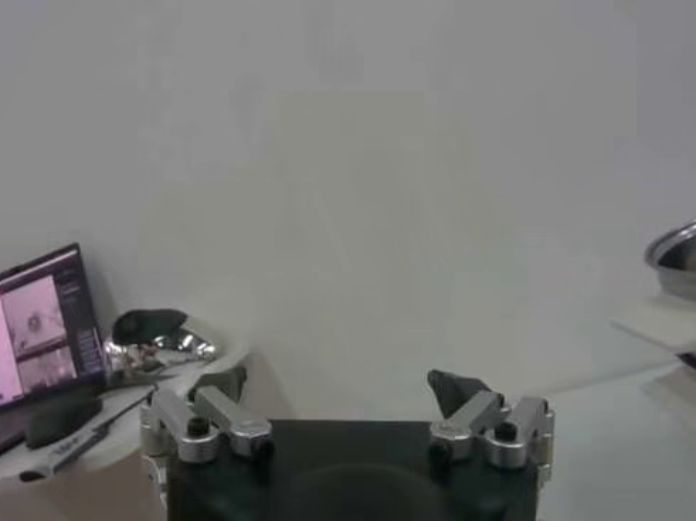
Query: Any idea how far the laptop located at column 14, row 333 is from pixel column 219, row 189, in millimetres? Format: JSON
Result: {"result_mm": 500}
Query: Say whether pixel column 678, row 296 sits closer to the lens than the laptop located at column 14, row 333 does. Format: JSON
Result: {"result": true}
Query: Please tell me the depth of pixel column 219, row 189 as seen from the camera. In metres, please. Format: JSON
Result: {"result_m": 0.758}
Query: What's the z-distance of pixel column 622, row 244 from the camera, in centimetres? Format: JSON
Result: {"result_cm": 64.7}
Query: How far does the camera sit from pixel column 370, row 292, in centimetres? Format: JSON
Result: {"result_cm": 72.5}
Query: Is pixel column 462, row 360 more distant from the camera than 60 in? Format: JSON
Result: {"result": false}
